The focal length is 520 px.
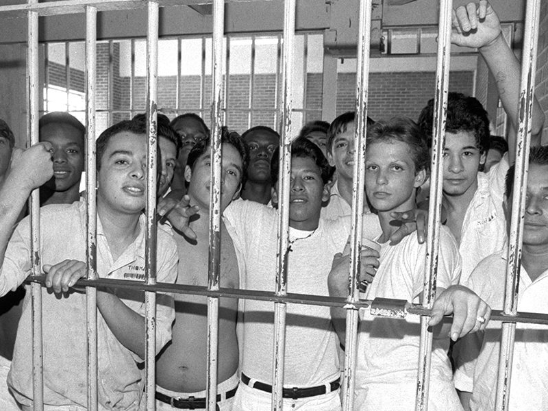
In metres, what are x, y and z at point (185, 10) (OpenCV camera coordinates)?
(-0.80, -1.77, 4.77)

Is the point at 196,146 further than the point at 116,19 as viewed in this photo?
No

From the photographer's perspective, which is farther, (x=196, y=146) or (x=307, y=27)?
(x=307, y=27)

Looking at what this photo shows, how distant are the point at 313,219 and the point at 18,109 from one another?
4.44 meters

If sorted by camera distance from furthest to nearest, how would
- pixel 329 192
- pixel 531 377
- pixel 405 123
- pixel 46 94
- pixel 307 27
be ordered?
pixel 46 94
pixel 307 27
pixel 329 192
pixel 405 123
pixel 531 377

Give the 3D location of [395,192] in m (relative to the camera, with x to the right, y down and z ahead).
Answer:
(0.38, -0.04, 1.62)

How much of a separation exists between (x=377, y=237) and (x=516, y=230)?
88 cm

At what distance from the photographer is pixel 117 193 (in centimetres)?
159

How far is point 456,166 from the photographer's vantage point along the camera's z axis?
184 centimetres

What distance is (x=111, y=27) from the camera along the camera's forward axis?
5.03 meters

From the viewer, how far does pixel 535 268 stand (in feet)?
4.98

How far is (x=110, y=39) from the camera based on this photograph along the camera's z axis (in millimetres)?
5064

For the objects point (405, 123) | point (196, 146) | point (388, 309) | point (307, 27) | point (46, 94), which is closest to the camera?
point (388, 309)

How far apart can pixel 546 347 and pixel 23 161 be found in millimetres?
1445

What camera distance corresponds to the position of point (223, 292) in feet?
3.90

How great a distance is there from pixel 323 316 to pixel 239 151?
0.73m

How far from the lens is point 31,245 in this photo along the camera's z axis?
1.39m

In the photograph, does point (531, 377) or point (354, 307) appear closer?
point (354, 307)

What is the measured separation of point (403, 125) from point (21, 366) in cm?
137

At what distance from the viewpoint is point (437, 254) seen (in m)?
1.04

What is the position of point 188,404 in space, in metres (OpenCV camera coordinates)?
(-0.29, 0.68, 1.78)

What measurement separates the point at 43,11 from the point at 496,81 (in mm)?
1228

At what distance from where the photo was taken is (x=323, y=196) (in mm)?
2308
